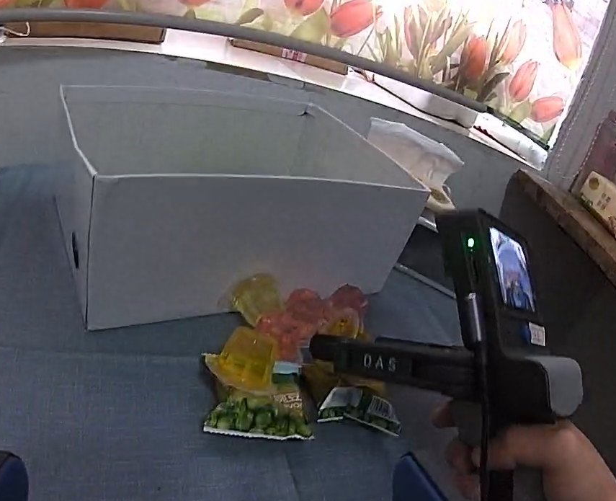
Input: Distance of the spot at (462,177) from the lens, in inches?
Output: about 30.8 in
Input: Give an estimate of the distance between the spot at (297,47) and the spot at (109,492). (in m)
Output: about 0.554 m
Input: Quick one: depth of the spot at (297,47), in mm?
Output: about 559 mm
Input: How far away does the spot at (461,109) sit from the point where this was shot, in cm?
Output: about 78.0 cm
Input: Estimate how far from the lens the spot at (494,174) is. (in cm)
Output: about 80.1 cm
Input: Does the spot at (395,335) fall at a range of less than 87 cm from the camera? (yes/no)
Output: yes
